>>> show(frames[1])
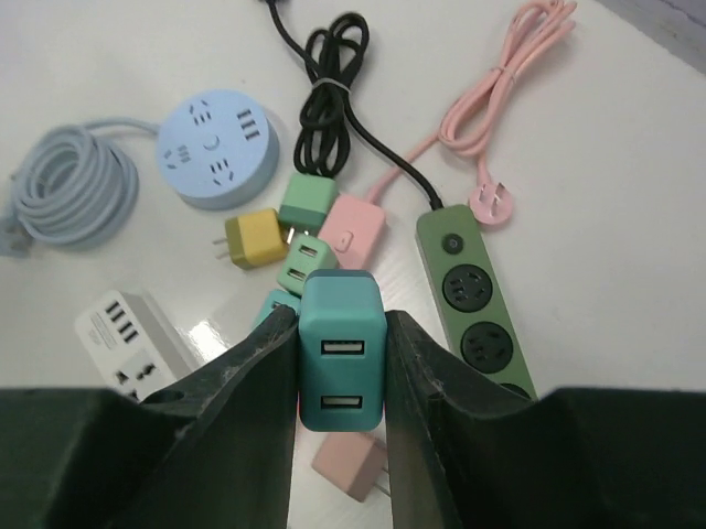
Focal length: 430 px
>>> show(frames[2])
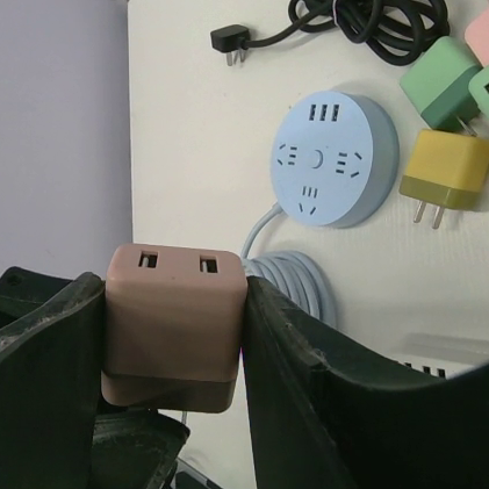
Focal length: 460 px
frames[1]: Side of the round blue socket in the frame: left.
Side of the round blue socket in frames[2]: right.
